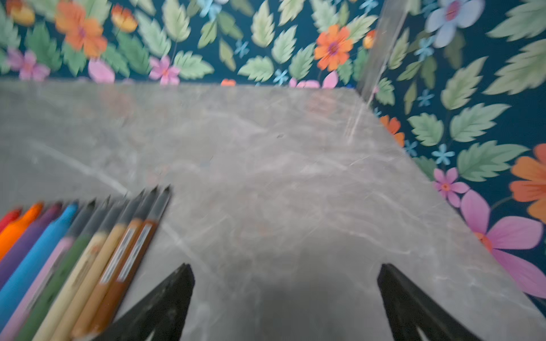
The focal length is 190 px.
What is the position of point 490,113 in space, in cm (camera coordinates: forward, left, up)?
(25.4, -27.3, 6.4)

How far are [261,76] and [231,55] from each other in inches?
3.05

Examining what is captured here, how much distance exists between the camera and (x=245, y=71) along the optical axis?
0.444 m

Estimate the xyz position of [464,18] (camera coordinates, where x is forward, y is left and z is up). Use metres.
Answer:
(0.277, -0.260, 0.200)

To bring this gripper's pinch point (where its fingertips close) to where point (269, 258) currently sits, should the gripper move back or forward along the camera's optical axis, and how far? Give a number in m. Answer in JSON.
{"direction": "forward", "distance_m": 0.085}

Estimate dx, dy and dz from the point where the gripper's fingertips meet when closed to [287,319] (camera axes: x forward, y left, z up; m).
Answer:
(0.055, -0.002, -0.063)

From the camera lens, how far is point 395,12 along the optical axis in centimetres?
39.1

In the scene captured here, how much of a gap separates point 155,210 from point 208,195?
0.175ft

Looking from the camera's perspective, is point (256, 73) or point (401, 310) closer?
point (401, 310)

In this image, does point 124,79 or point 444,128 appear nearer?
point 444,128

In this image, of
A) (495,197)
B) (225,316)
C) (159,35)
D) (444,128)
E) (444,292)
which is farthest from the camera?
(159,35)

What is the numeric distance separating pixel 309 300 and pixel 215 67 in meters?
0.446

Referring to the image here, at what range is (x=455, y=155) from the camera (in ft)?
0.982

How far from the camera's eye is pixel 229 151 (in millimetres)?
272

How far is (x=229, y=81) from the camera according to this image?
0.450 meters

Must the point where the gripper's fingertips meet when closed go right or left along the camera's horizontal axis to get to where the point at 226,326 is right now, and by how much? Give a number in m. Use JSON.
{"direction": "left", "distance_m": 0.043}

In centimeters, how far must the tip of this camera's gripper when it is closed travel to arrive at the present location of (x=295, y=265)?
9.2

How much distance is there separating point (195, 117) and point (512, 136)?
0.442 metres

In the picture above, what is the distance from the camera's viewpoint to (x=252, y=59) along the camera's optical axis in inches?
16.95

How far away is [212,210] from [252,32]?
36.1cm

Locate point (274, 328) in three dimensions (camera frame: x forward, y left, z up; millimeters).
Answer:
(145, 9, -117)

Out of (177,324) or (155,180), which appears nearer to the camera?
(177,324)

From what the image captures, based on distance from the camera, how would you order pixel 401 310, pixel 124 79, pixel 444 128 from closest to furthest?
pixel 401 310 < pixel 444 128 < pixel 124 79

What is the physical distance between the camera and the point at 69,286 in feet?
0.477

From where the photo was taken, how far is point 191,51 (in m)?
0.402

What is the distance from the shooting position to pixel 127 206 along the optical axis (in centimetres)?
19.9

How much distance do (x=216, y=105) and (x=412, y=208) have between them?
0.342 metres
